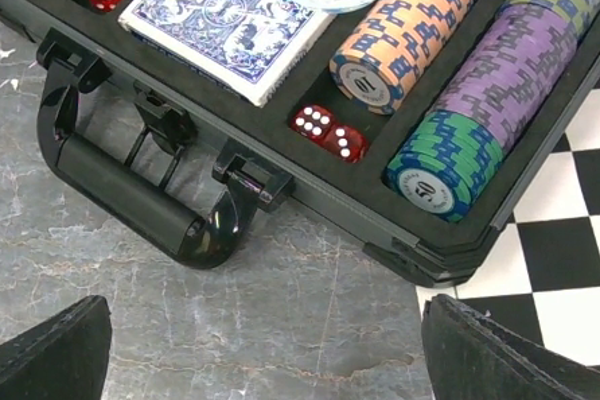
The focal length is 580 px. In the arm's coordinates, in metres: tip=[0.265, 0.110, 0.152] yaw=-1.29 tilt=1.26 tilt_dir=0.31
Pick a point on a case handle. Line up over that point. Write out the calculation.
Case handle: pixel (148, 191)
Going straight down, the gripper lands at: (294, 381)
Error right in the picture ≈ -0.072 m
Error up in the picture ≈ 0.092 m
Picture right, in the arm's axes = (cos(yaw), sin(yaw)) = (cos(-1.29), sin(-1.29)) = (0.277, -0.961)
Picture up, in the arm's axes = (-sin(yaw), cos(yaw)) = (0.961, 0.277)
Move = error right × picture right + error up × picture up = -0.072 × (0.277, -0.961) + 0.092 × (0.961, 0.277) = (0.068, 0.095) m
Goal = tip + move = (0.265, 0.110) + (0.068, 0.095) = (0.333, 0.205) m
Length of the move = √(0.068² + 0.095²) = 0.117 m
Already lined up (within 0.02 m)? 0.117 ≥ 0.02, so no
